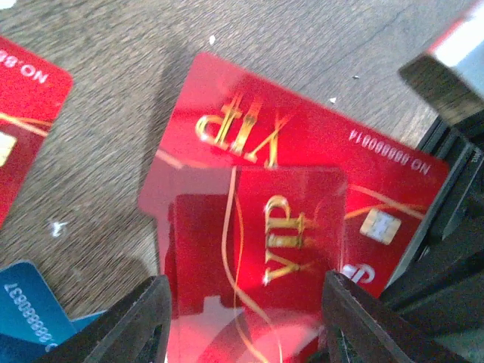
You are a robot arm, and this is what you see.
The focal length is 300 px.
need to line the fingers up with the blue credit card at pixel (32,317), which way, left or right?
I'd say left.

